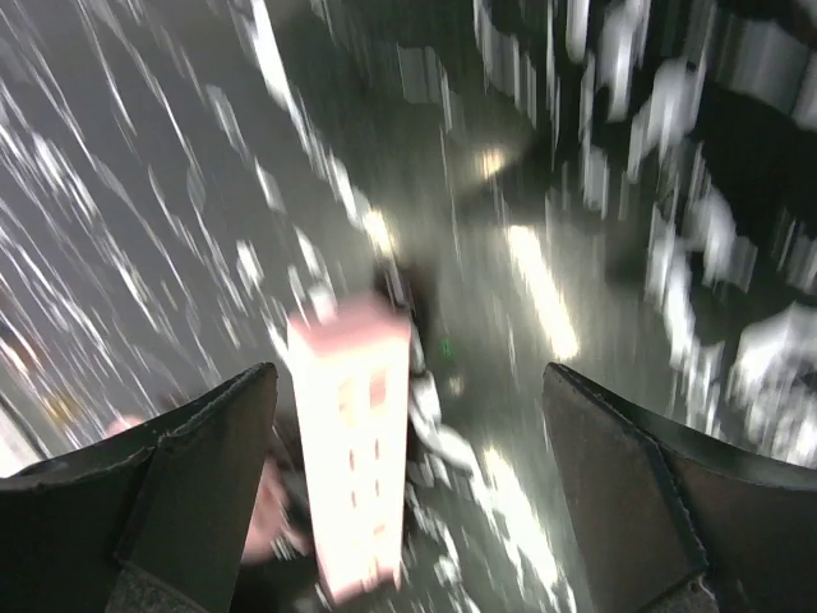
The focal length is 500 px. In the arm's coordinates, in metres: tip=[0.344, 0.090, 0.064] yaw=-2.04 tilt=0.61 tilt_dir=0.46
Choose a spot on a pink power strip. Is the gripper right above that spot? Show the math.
Pink power strip: pixel (347, 356)
Spot straight below the gripper: (477, 301)
Gap right in the picture ≈ -0.033 m
Gap up in the picture ≈ -0.011 m
Picture right, in the arm's axes = (cos(yaw), sin(yaw)) = (cos(-2.04), sin(-2.04)) = (-0.452, -0.892)
Picture up, in the arm's axes = (-sin(yaw), cos(yaw)) = (0.892, -0.452)
Move = gap right × picture right + gap up × picture up = -0.033 × (-0.452, -0.892) + (-0.011) × (0.892, -0.452) = (0.005, 0.034) m
Goal = tip + move = (0.344, 0.090) + (0.005, 0.034) = (0.349, 0.124) m
Length of the move = √(0.005² + 0.034²) = 0.034 m
Lined up (within 0.02 m)? 0.034 ≥ 0.02, so no
